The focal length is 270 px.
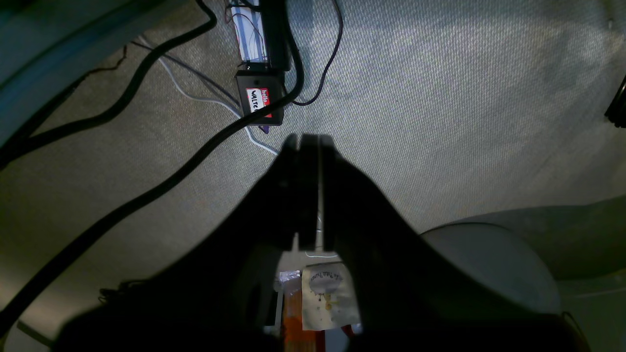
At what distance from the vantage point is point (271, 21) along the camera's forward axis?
51.7 cm

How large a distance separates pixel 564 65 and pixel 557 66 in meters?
0.015

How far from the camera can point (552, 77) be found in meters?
0.599

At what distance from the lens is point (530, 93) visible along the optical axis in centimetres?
62.7

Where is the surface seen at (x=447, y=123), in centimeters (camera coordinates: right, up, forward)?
(34.1, 13.5, 68.3)

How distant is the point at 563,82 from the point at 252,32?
2.308ft

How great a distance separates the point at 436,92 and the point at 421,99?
0.035 m

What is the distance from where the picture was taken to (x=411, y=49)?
1.857 ft

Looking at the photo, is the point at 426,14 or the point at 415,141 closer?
the point at 426,14

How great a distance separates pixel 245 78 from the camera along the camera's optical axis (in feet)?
1.934

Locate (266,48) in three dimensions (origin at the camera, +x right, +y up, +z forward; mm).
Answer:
(-97, 263, 549)

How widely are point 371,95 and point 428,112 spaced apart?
0.151 meters

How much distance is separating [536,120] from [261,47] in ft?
2.279

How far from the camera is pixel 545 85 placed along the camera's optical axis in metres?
0.614

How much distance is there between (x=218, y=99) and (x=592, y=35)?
80.9 cm

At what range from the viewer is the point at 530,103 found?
644mm

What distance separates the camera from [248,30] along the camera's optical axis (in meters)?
0.526

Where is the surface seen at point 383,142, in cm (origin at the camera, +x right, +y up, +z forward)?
(18.9, 9.1, 72.3)

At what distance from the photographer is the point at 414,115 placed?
26.34 inches
